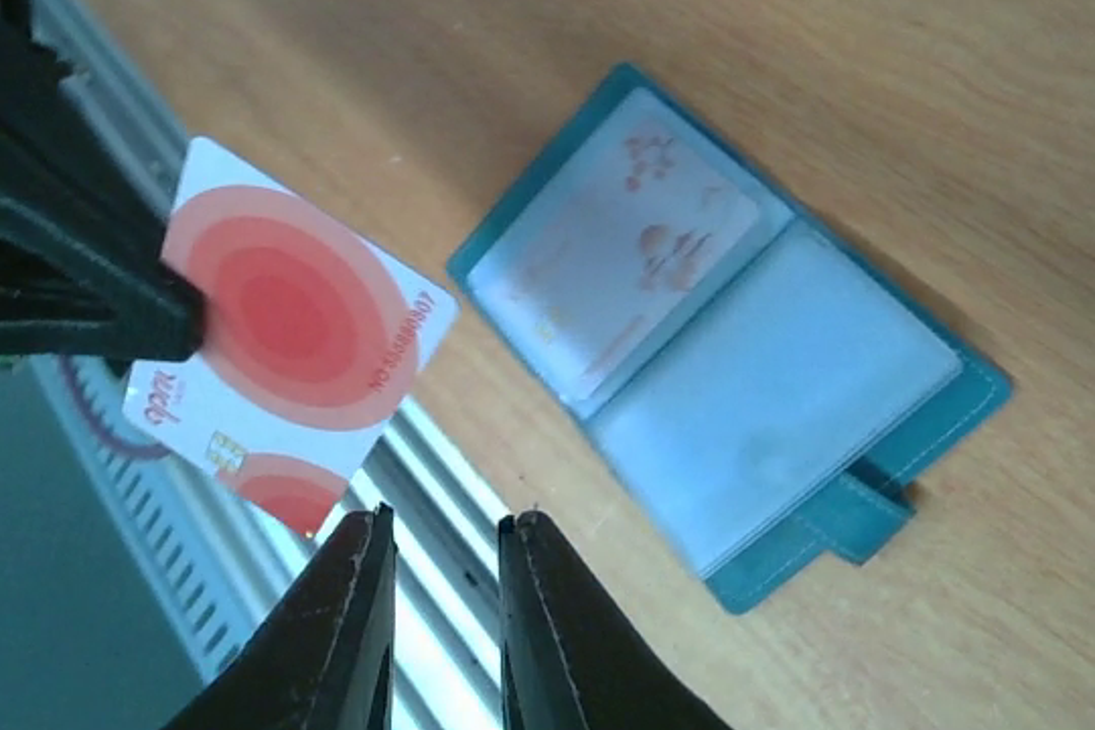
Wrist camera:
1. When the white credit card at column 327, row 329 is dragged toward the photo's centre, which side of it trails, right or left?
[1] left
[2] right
1
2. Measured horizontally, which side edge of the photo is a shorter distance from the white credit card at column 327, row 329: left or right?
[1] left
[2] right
1
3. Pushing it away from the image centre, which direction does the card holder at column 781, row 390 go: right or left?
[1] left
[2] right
2
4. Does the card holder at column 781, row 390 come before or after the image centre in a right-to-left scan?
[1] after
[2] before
2
